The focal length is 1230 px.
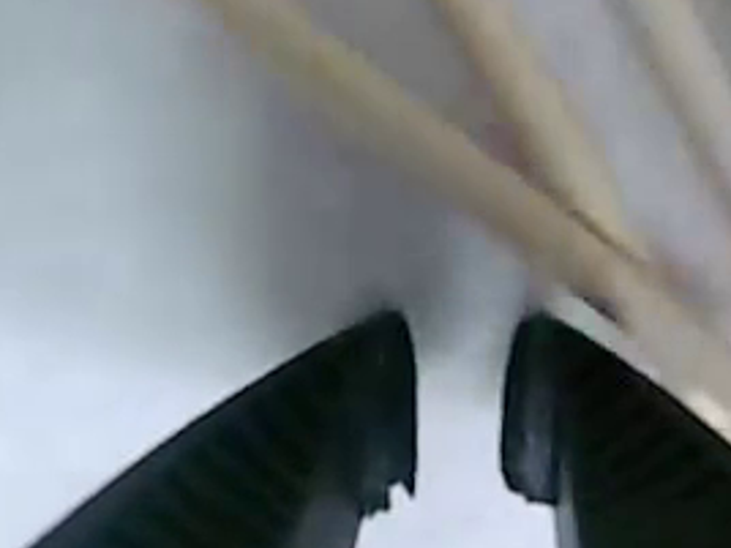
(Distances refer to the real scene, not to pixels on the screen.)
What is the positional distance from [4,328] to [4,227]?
0.038 feet

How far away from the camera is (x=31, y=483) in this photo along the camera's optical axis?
14.0 centimetres

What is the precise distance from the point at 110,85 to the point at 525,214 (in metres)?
0.041

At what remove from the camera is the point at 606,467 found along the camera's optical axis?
10.5cm

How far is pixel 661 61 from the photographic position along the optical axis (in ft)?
0.362

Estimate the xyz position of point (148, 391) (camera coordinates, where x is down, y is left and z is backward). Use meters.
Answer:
(0.012, 0.023, -0.133)

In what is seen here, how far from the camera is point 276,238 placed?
4.86 inches

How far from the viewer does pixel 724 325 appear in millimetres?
125

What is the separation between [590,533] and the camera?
0.322 ft

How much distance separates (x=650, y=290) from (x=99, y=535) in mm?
56

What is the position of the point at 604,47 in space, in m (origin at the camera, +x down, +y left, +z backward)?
(-0.021, -0.022, -0.111)

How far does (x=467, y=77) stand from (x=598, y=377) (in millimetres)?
31

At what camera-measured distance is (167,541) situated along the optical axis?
10.1 centimetres

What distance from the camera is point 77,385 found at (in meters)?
0.133

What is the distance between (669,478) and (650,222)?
2.7cm

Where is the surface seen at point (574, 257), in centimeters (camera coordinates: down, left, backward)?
(-0.2, -2.1, -12.0)

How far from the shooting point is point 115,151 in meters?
0.119
